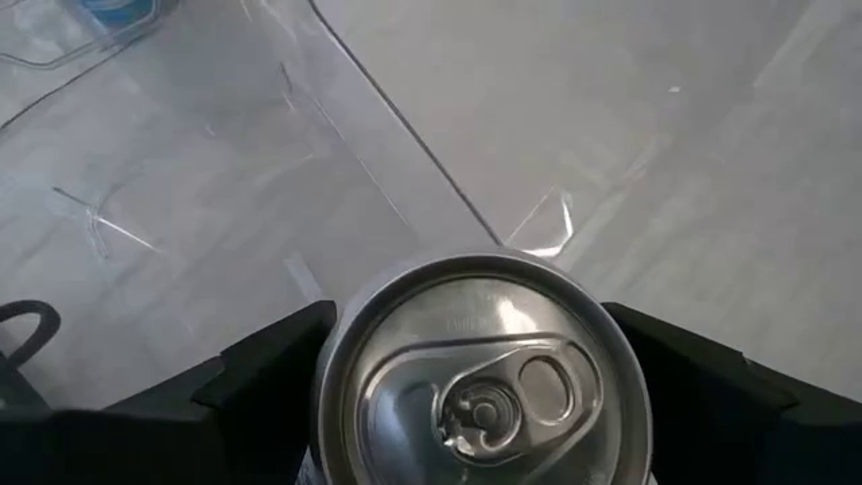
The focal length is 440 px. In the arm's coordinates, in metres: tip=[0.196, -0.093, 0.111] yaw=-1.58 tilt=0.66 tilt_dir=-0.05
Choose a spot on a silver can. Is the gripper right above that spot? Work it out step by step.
Silver can: at (480, 390)
Where the gripper would land: (474, 322)
Offset right in the picture ≈ -0.004 m
Offset up in the picture ≈ -0.016 m
Picture right, in the arm's axes = (cos(yaw), sin(yaw)) = (cos(-1.58), sin(-1.58)) = (-0.009, -1.000)
Picture up, in the arm's axes = (-sin(yaw), cos(yaw)) = (1.000, -0.009)
Move = offset right × picture right + offset up × picture up = -0.004 × (-0.009, -1.000) + (-0.016) × (1.000, -0.009) = (-0.016, 0.004) m
Target = tip + move = (0.196, -0.093) + (-0.016, 0.004) = (0.180, -0.089) m
Length of the move = √((-0.016)² + 0.004²) = 0.016 m
Lined up (within 0.02 m)? 0.016 < 0.02, so yes
